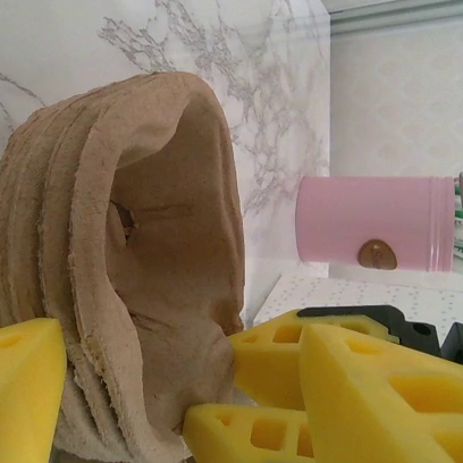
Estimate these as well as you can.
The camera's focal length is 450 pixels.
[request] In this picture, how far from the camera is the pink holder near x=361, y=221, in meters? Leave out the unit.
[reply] 0.473
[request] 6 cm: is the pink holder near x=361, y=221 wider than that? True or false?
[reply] True.
